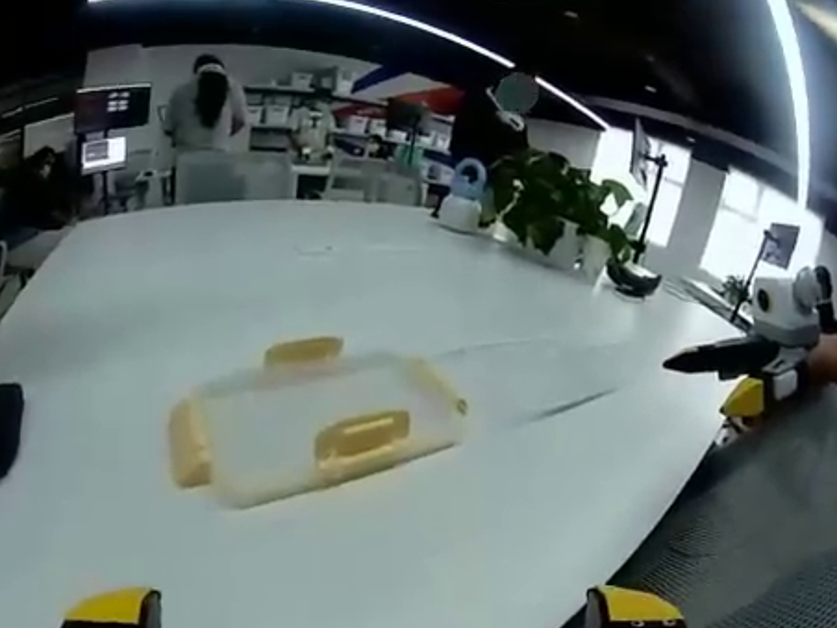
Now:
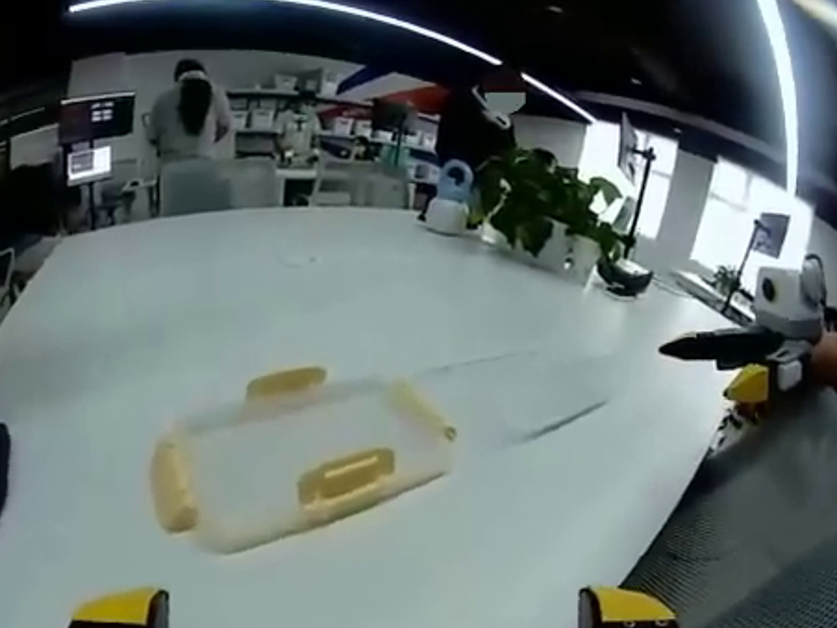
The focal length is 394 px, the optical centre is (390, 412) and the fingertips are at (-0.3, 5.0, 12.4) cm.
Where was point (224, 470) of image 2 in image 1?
[241, 431]
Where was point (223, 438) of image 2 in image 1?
[240, 400]
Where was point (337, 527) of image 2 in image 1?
[352, 486]
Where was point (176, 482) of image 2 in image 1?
[193, 439]
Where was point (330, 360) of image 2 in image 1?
[346, 335]
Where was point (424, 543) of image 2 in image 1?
[437, 506]
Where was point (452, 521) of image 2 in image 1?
[464, 487]
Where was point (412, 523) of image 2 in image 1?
[424, 486]
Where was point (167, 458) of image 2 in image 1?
[184, 418]
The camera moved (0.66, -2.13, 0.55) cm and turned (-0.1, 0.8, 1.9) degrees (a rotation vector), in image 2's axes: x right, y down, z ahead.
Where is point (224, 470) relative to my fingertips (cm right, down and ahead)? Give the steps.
Same point in image 1: (241, 431)
Lens distortion: too large to triangulate
Depth by eye ~ 23.0 cm
Right of the camera ~ -10.4 cm
Down from the camera ~ 3.7 cm
Offset = (right, down, depth) - fingertips = (-10.4, 3.7, 23.0) - (-0.3, 5.0, 12.4) = (-10.1, -1.3, 10.6) cm
Between the fingers? no
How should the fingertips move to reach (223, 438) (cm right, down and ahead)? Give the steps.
Same point in image 1: (240, 400)
Lens distortion: small
Corrected for the turn = (240, 400) rotated by (0.1, -0.8, -1.9) degrees = (233, 404)
Parallax in y = 404 - 438 = -34 px
Pixels from centre = 404 - 412 = -8 px
Depth = (focal length * move down - pixels from centre * move ahead) / parallax = (394 * (-2.13) - (-8) * 0.55) / (-34) = (-839.22 - (-4.4)) / (-34) = -834.82 / (-34) = 24.6 cm
Right of the camera ~ -11.2 cm
Down from the camera ~ 1.7 cm
Offset = (right, down, depth) - fingertips = (-11.2, 1.7, 24.6) - (-0.3, 5.0, 12.4) = (-10.9, -3.3, 12.2) cm
Between the fingers? no
